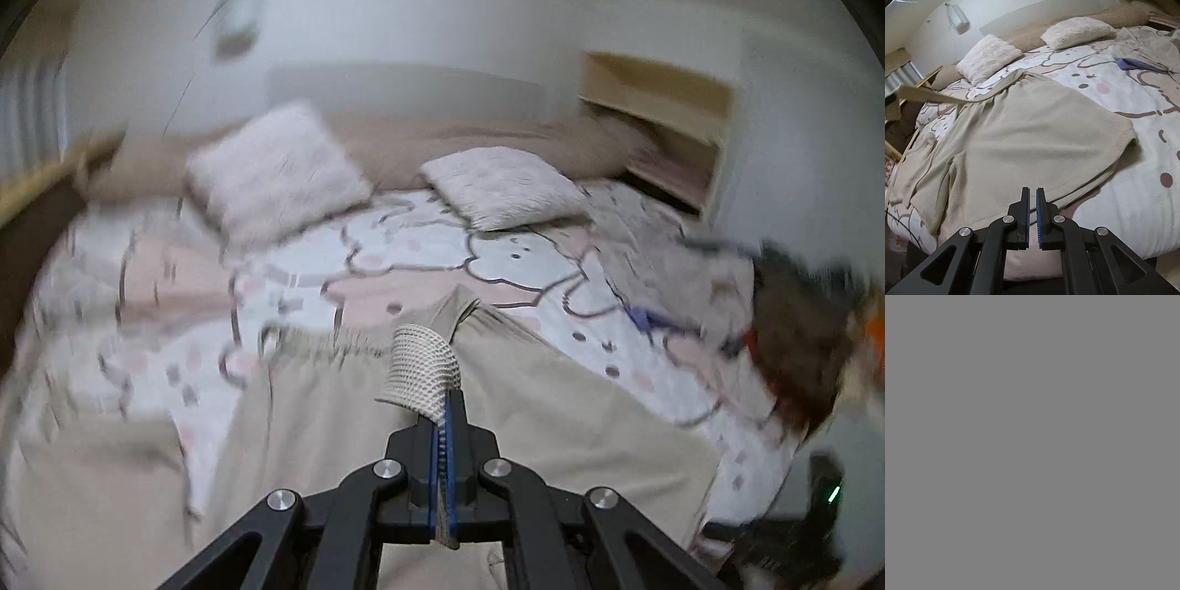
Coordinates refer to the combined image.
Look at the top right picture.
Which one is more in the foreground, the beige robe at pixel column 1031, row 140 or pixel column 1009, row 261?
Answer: Pixel column 1009, row 261
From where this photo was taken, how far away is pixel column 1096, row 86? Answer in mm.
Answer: 274 millimeters
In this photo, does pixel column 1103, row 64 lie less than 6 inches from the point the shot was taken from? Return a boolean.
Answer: False
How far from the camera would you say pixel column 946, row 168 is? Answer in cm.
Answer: 25.3 centimeters
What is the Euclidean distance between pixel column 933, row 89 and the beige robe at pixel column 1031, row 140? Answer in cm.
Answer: 126.6 centimeters
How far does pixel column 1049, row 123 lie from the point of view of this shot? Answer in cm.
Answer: 24.0 centimeters
